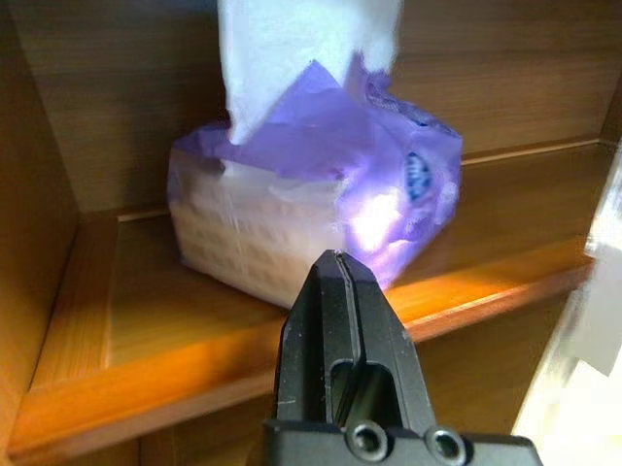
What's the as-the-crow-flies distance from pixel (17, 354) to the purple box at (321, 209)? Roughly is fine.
110 mm
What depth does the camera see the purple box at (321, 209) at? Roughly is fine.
128 mm
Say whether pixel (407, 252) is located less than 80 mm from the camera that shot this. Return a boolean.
false
